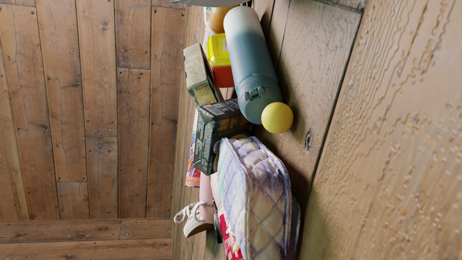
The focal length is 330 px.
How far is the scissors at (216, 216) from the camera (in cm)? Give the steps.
Edge pixels: (210, 176), (221, 243)
True size parallel to the image plane ≈ 15.0 cm
Size in the image = √((221 - 210)² + (243 - 176)²) = 68 px
Depth = focal length × true size / size in the image = 330 × 15.0 / 68 = 72.8 cm
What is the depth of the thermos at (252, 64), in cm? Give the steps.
Edge pixels: (229, 10), (261, 124)
True size parallel to the image plane ≈ 18.1 cm
Size in the image = √((261 - 229)² + (124 - 10)²) = 118 px
Depth = focal length × true size / size in the image = 330 × 18.1 / 118 = 50.6 cm
